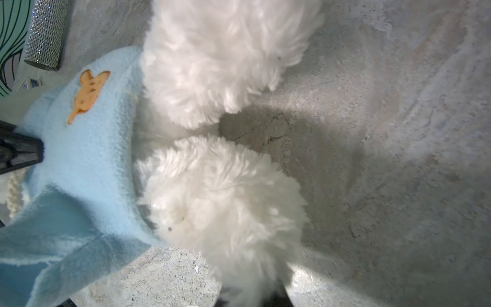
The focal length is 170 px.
Could you tell me the side and height adjustment to line the gripper up with the light blue garment at <80, 231> in cm? A rough figure will do. Answer in JSON. Use signs: + is left and down.

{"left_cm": 10, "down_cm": 0}

Depth reading at the light blue garment at <80, 231> in cm? A rough figure will do. Answer in JSON.

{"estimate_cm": 10}

